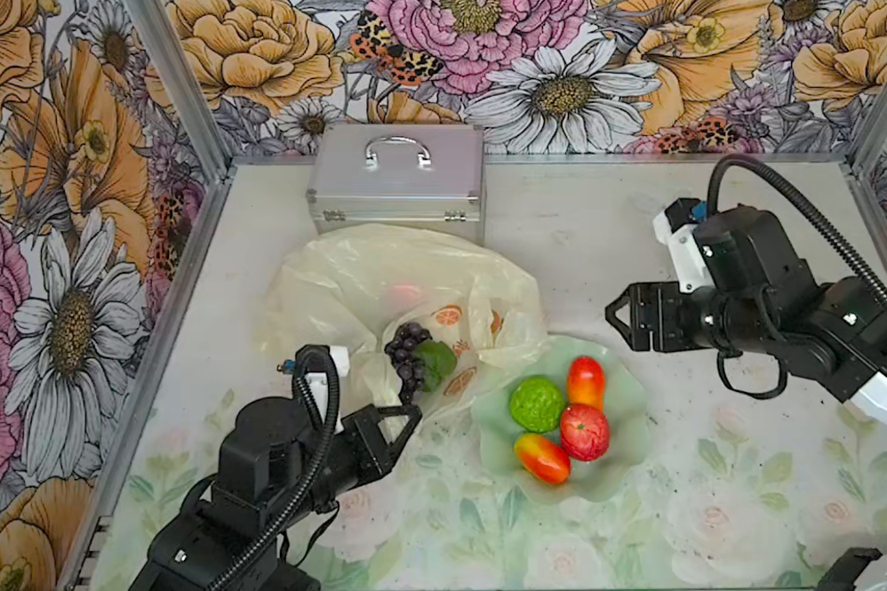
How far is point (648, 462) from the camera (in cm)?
87.4
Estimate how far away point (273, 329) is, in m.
0.876
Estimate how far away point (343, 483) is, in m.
0.635
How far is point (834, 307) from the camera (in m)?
0.499
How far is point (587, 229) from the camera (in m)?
1.140
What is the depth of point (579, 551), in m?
0.815
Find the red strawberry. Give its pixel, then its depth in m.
(586, 434), 0.843 m
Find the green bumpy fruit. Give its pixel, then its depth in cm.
(535, 403), 87.3 cm
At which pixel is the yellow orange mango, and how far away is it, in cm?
(543, 458), 83.9 cm
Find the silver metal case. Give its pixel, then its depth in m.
(363, 174), 1.016 m
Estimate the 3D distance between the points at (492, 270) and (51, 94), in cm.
59.6
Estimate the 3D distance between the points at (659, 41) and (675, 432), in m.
0.609
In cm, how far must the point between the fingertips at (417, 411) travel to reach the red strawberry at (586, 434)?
22.9
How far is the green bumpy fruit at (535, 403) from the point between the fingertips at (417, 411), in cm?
19.0
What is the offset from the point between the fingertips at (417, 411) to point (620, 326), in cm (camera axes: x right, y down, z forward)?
21.5, -10.1, -5.4
